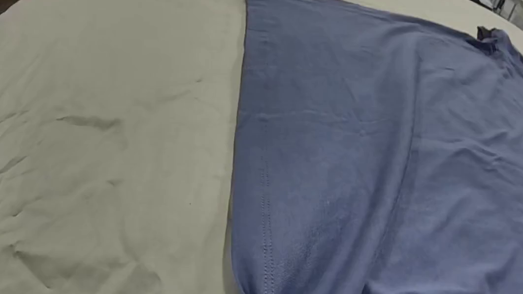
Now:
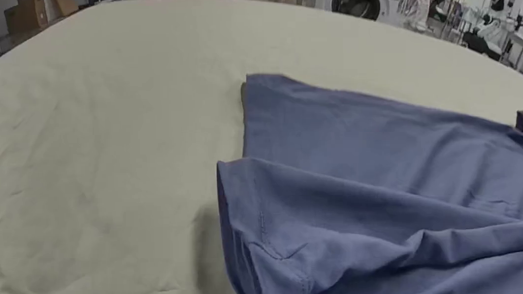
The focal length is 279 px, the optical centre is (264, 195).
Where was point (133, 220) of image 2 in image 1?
[175, 54]
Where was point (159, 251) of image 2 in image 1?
[196, 65]
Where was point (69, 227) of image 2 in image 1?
[126, 63]
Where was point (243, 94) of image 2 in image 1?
out of view
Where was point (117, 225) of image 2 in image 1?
[164, 57]
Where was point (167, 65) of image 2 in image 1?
out of view
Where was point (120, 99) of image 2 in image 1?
[147, 5]
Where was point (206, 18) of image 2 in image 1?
out of view
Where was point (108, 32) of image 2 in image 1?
out of view
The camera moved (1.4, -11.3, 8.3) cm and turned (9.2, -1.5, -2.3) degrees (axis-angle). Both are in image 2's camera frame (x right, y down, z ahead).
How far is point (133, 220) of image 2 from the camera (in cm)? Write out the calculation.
Match in image 1: (175, 54)
Lens distortion: too large to triangulate
Estimated depth ≈ 17.1 cm
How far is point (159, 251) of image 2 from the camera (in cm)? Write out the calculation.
Match in image 1: (196, 65)
Lens distortion: too large to triangulate
Estimated depth ≈ 15.9 cm
